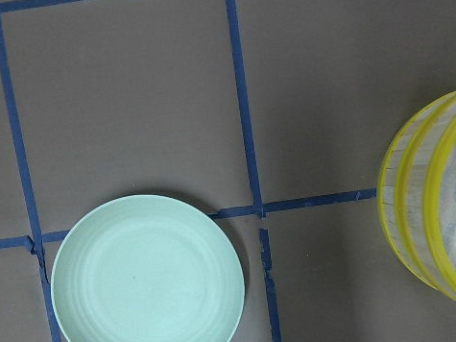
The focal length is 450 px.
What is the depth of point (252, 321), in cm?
49.6
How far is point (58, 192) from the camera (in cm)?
47.8
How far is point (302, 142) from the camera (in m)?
0.471
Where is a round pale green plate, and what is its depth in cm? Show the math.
Location: (149, 279)
Endpoints: (53, 264), (241, 311)
Apparent size = √((241 - 53)² + (311 - 264)²) = 194 px
Physical size ≈ 19.8 cm
Distance from the camera = focal length · physical size / apparent size = 450 · 19.8 / 194 = 45.9 cm
